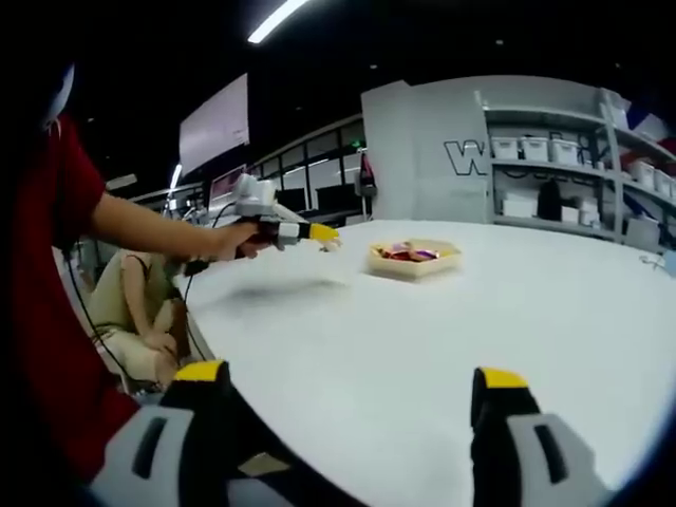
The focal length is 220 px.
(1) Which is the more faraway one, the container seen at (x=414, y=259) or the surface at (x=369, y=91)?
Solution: surface at (x=369, y=91)
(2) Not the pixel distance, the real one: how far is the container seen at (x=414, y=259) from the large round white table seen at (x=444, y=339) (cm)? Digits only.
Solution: 21.5
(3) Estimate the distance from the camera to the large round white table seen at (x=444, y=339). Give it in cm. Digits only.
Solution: 21.5
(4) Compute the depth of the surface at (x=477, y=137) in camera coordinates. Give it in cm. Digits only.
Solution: 194.7
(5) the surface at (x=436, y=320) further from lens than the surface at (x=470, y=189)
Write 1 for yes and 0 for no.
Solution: 0
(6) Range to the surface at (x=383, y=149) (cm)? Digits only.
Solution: 250.7
